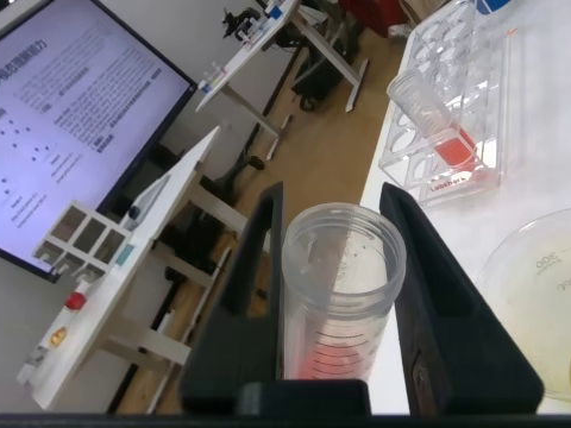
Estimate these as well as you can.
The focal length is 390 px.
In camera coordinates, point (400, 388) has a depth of 0.29 m.
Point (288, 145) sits 3.12 m from the camera.
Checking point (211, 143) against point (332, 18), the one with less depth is point (211, 143).
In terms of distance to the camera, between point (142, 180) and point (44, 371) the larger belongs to point (142, 180).
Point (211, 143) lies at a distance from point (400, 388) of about 1.49 m.
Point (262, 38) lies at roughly 2.39 m from the camera.
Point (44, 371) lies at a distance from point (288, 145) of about 2.21 m.
